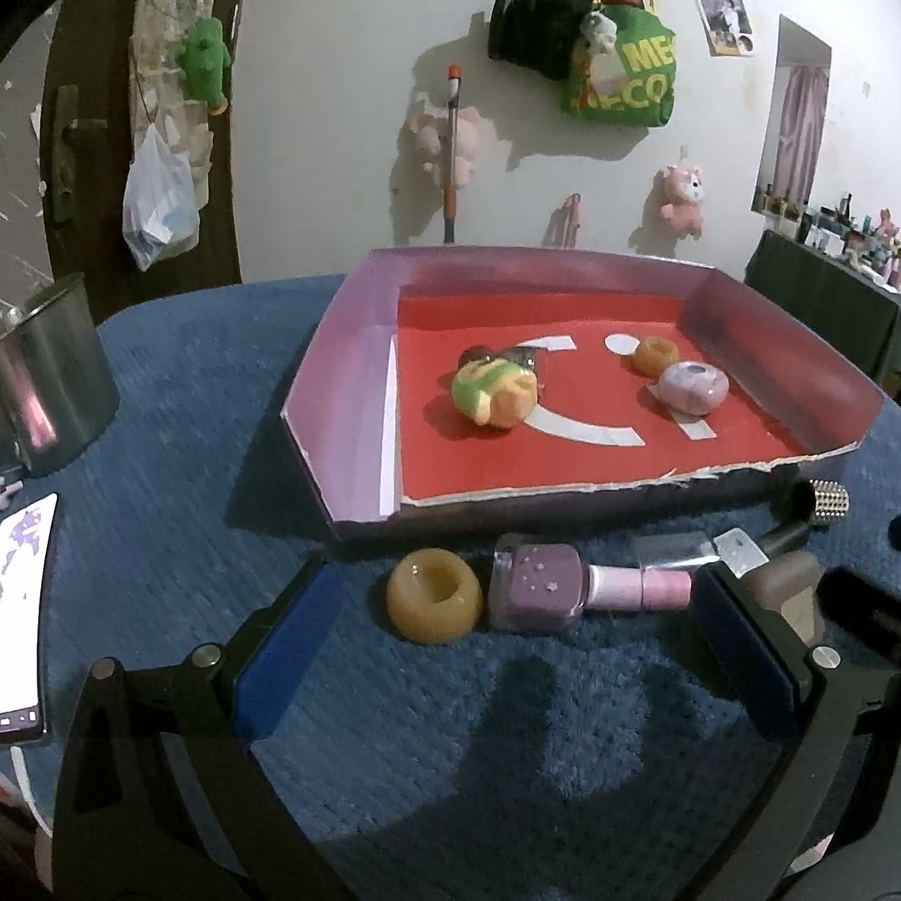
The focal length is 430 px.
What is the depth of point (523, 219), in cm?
119.0
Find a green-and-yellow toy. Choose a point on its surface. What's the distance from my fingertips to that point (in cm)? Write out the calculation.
Where the fingertips would meet: at (513, 553), depth ≈ 13.1 cm
Green-and-yellow toy: at (492, 392), depth ≈ 22.0 cm
Ahead = object depth - fingertip depth = 22.0 - 13.1 = 8.9 cm
Right of the fingertips ≈ -1.1 cm
Down from the fingertips ≈ -6.0 cm
Total distance = √(ahead² + right² + down²) = √(8.9² + (-1.1)² + (-6.0)²) = 10.8 cm
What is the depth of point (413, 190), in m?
1.08
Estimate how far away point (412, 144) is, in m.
0.99
